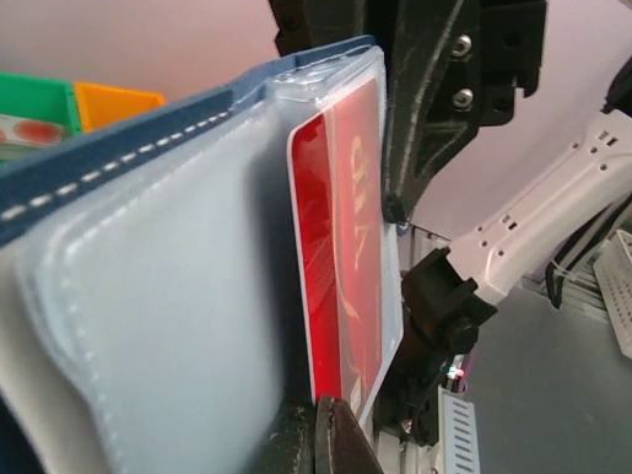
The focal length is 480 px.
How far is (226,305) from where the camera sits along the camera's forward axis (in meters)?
0.08

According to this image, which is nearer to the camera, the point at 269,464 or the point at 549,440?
the point at 269,464

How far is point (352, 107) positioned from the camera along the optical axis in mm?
109

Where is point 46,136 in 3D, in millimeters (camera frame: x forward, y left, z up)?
(601, 339, 125)

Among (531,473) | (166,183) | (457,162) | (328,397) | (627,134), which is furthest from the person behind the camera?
(457,162)

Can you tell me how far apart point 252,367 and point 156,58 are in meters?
0.74

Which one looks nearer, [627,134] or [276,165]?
[276,165]

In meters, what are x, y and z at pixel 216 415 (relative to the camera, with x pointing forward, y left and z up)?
(0.075, 0.016, -0.028)

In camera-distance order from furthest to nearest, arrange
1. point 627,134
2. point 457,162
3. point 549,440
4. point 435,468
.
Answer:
point 457,162, point 549,440, point 435,468, point 627,134

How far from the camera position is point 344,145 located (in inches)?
4.12

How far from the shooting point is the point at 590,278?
886 mm

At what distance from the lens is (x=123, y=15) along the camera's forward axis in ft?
2.31

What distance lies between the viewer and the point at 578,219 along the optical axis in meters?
0.42

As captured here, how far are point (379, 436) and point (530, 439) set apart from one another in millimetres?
191

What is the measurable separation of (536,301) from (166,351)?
79.0 cm

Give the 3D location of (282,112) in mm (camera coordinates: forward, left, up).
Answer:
(95, 7, 24)

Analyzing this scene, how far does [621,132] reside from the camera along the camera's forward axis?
0.40 m

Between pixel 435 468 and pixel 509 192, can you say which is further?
pixel 509 192

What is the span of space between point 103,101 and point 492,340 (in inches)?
24.48

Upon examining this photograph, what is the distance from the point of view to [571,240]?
764 mm

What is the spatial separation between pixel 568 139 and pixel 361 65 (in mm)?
679

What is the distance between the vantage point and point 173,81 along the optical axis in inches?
29.16

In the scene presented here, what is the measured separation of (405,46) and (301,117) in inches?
2.68
